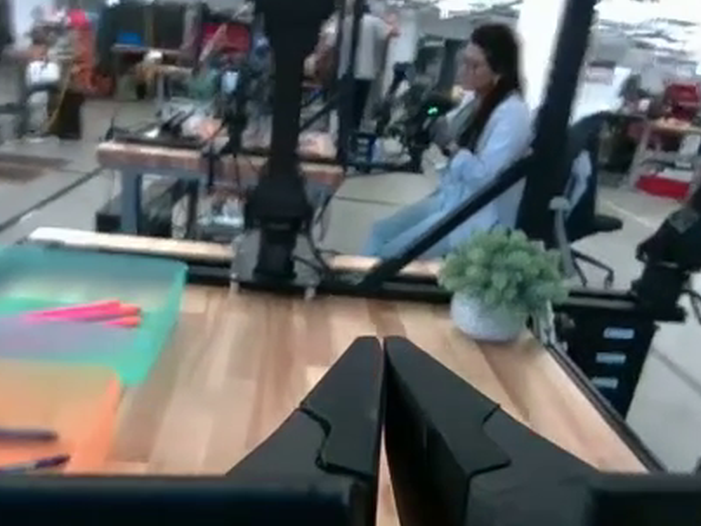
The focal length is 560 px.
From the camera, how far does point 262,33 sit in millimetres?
634

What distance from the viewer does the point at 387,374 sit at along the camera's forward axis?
3.54 inches

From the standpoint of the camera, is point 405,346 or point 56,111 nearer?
point 405,346

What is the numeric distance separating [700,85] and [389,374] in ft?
18.67

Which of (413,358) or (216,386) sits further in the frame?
(216,386)

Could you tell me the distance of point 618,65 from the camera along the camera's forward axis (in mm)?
4743

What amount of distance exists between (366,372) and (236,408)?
1.585 ft

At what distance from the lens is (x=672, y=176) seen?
5.07m

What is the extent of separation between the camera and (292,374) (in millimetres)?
613

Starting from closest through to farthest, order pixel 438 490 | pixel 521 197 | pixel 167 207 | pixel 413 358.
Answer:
pixel 438 490 → pixel 413 358 → pixel 521 197 → pixel 167 207

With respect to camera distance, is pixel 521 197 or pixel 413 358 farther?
pixel 521 197

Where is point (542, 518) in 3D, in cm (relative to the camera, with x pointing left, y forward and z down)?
(-1.6, 4.6, 2.1)

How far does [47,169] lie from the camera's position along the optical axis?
4217 mm

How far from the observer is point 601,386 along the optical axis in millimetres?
913

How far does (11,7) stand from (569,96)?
5.08 metres

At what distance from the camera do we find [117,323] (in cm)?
66.2

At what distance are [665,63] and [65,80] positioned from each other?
16.285ft

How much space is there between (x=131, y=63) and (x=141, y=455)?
4709 mm

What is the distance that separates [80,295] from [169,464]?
350 millimetres

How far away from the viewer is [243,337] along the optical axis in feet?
2.22

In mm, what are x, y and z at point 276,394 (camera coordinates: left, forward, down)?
(76, 569, 134)

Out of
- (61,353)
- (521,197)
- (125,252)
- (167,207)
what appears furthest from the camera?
(167,207)

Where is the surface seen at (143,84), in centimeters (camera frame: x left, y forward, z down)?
(170.4, 456.7, -146.3)
